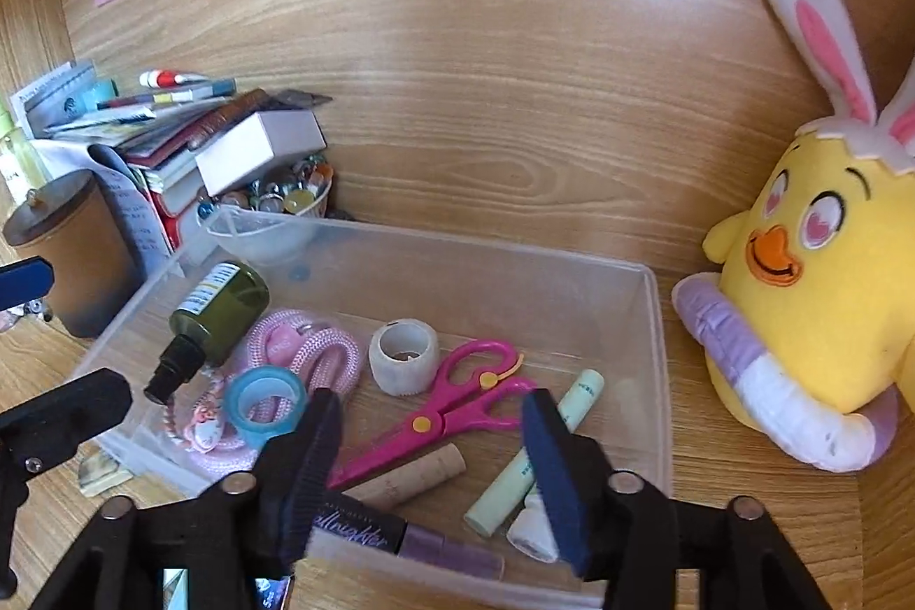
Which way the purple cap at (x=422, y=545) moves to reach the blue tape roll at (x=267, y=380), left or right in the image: left.
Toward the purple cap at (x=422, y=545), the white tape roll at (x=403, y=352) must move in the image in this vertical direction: down.
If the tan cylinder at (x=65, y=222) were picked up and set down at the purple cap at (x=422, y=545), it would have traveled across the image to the right.
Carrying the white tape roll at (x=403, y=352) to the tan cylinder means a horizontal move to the left in the frame.
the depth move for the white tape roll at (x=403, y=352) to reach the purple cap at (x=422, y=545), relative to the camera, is closer
